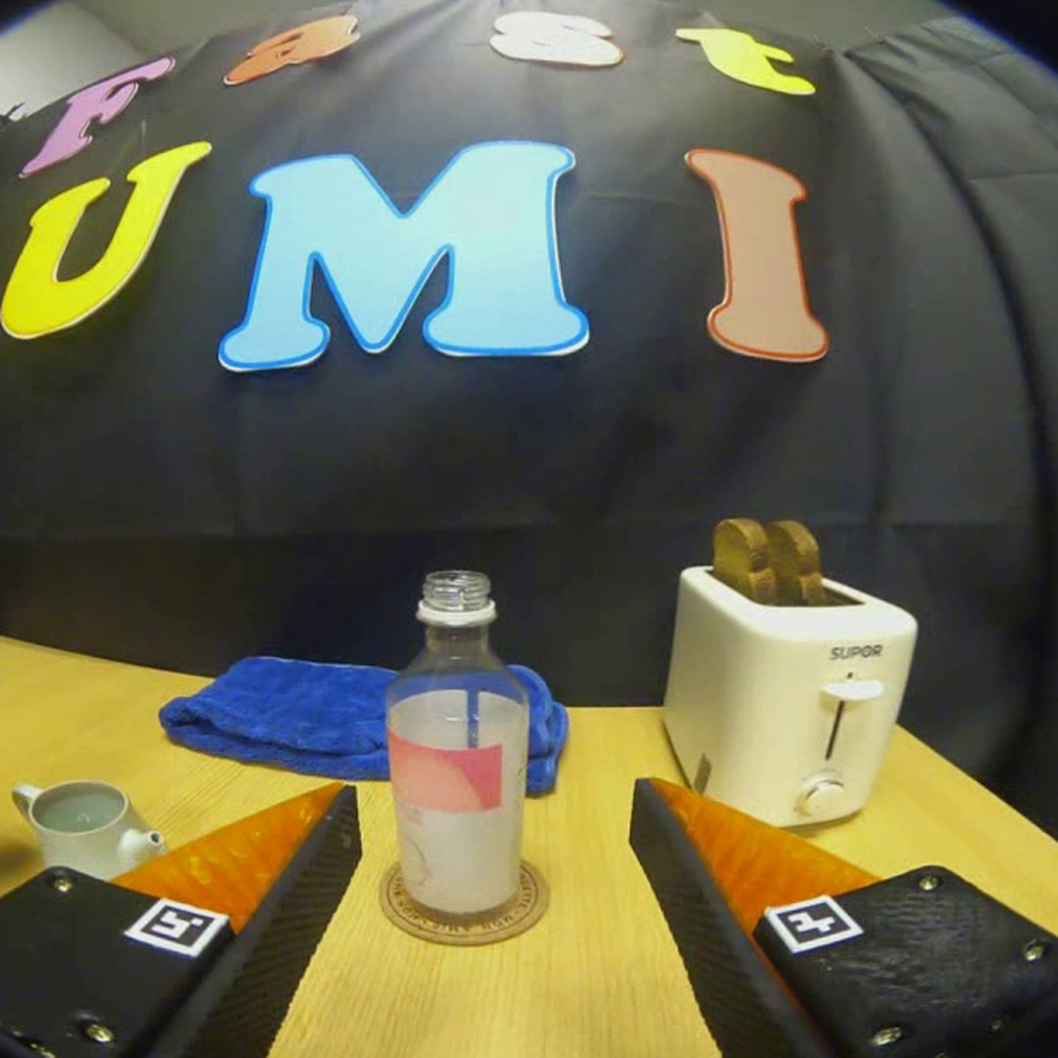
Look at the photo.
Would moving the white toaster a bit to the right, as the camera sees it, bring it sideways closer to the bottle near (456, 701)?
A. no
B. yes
A

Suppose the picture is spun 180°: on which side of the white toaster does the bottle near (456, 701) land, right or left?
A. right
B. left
A

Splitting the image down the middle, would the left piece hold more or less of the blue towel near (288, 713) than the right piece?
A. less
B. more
B

